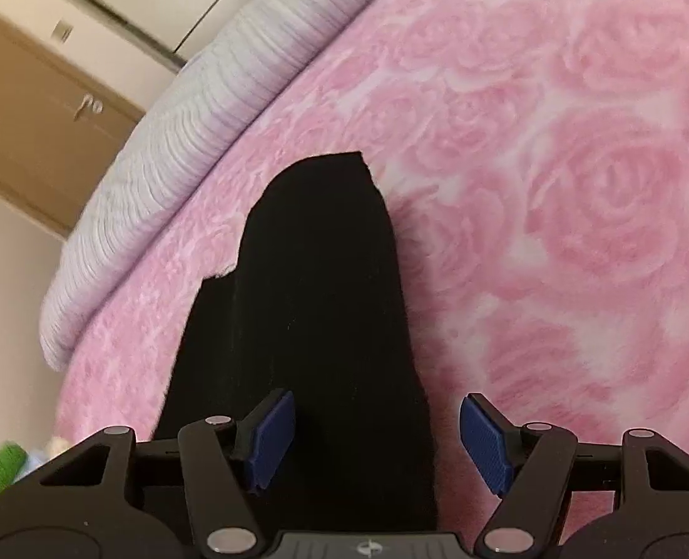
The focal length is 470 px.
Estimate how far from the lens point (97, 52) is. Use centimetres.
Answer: 172.5
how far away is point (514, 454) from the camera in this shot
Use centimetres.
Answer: 8.8
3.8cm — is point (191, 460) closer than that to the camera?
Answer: No
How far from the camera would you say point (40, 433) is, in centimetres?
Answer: 154.3
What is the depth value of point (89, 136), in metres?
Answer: 1.969
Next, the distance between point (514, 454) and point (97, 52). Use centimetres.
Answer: 227.8
